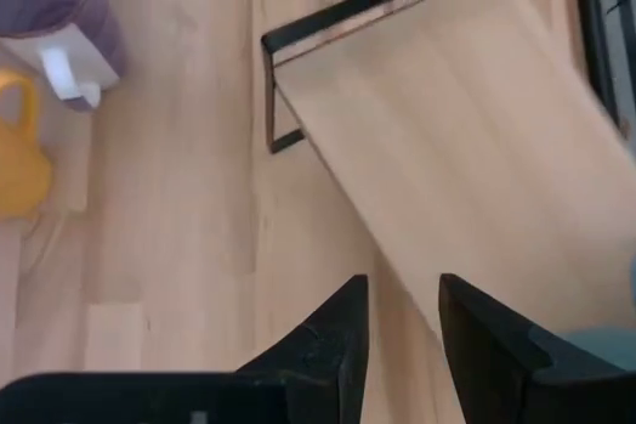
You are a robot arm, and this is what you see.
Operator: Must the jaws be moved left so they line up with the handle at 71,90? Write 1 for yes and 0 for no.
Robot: 1
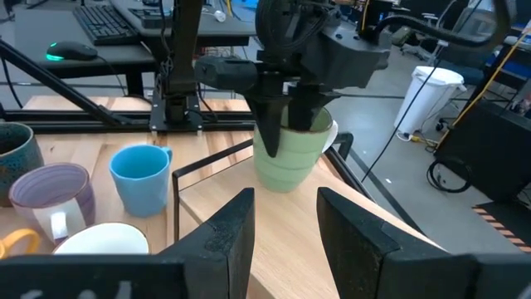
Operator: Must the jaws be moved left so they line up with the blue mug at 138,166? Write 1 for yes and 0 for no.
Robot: 1
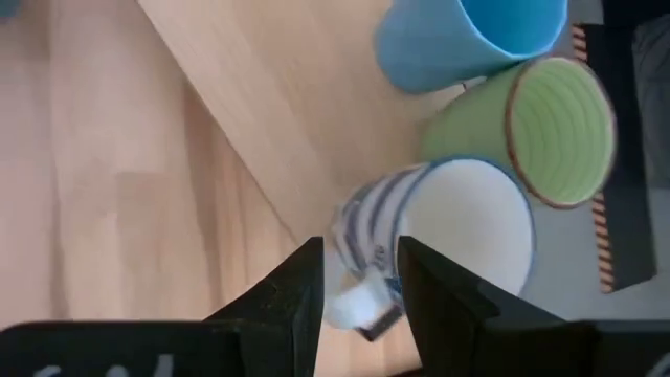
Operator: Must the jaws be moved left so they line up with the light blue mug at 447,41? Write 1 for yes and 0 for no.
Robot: 0
